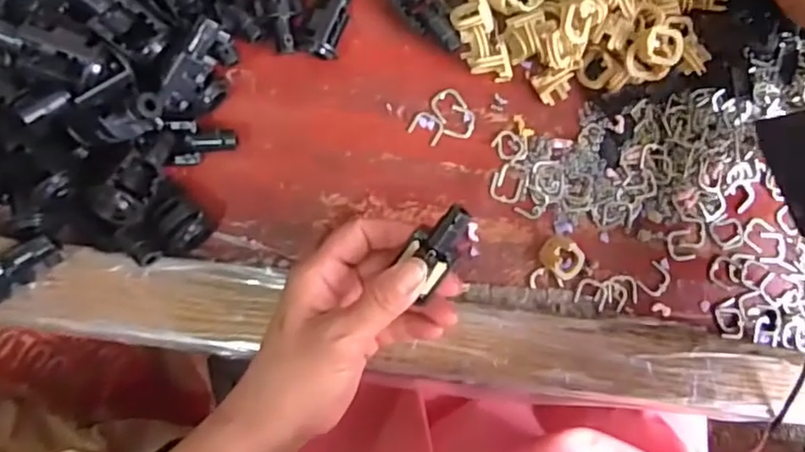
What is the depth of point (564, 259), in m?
0.371
